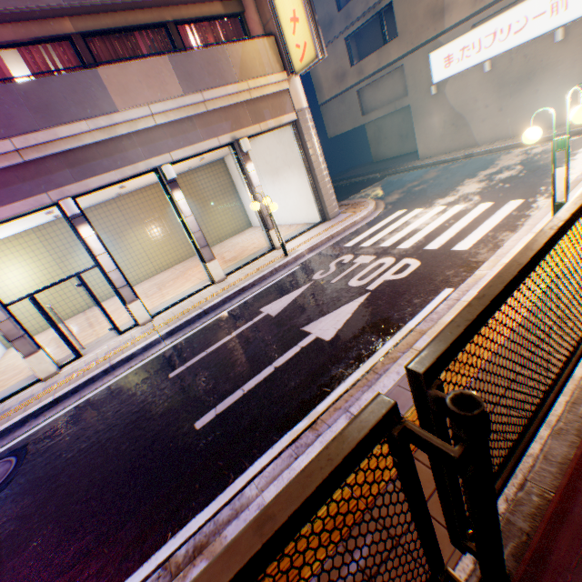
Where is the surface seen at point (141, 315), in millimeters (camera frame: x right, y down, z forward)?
(-4880, 786, 9492)

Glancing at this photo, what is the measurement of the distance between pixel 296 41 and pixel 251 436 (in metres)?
11.8

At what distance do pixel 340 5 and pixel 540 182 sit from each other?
18090 millimetres

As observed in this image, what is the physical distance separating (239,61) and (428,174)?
10.7 metres

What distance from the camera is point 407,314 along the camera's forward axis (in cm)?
541

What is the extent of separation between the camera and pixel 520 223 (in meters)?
6.95

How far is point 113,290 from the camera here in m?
15.4

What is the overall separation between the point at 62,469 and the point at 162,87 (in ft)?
32.3

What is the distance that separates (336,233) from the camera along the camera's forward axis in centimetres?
1126

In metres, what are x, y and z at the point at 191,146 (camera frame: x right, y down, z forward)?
(-3.27, -4.73, 9.55)

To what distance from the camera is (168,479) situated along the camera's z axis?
13.3 feet

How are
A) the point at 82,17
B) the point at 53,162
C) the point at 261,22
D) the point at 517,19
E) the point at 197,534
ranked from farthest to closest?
the point at 517,19
the point at 261,22
the point at 82,17
the point at 53,162
the point at 197,534

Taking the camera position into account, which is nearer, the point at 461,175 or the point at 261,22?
the point at 261,22

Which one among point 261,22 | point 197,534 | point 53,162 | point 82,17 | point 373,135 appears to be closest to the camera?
point 197,534

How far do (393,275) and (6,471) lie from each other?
29.0ft

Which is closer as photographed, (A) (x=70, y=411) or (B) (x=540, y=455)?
(B) (x=540, y=455)

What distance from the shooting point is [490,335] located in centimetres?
398

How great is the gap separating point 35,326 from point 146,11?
13.8 metres

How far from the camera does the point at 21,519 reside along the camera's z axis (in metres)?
4.38

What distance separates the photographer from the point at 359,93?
2016cm

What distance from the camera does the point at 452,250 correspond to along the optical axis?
697 centimetres

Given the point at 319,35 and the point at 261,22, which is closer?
the point at 319,35

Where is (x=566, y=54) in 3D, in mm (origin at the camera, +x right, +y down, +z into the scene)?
(11381, -9769, 12000)
